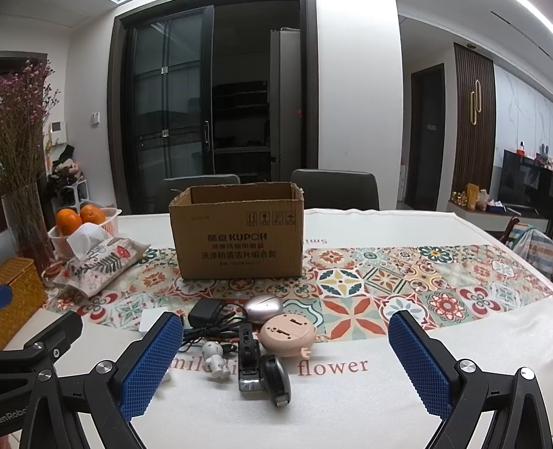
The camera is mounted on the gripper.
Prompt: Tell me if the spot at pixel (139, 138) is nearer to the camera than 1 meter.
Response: No

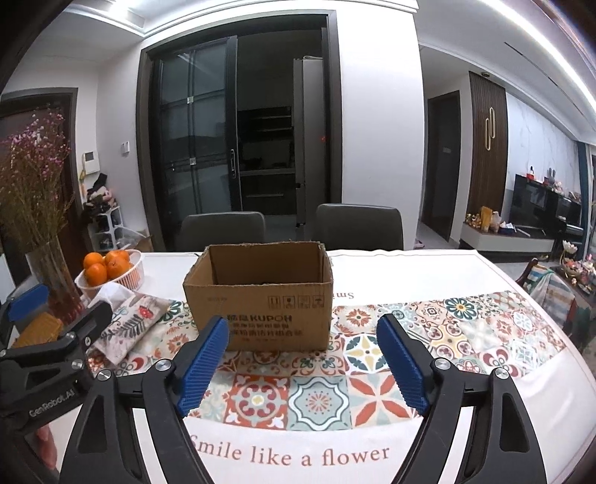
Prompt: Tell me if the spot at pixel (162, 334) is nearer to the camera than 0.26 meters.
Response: No

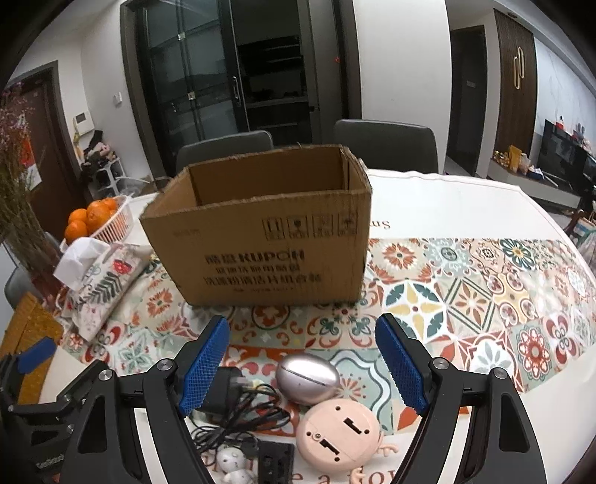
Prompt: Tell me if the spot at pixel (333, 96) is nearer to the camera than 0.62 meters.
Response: No

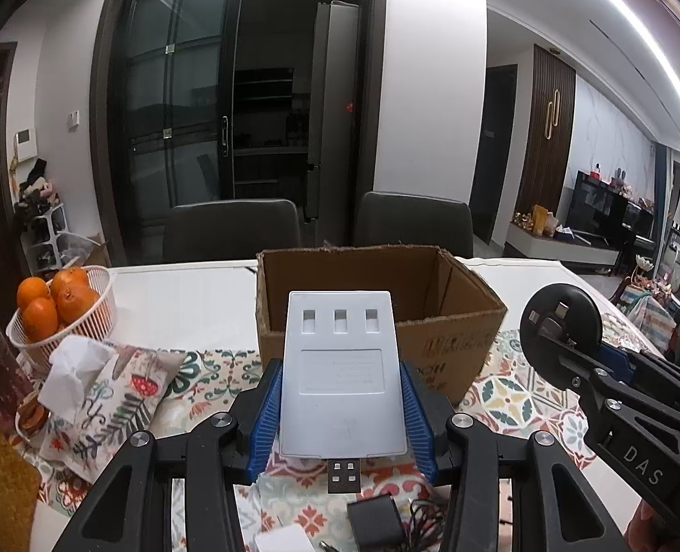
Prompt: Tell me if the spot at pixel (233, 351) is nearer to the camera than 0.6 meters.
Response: Yes

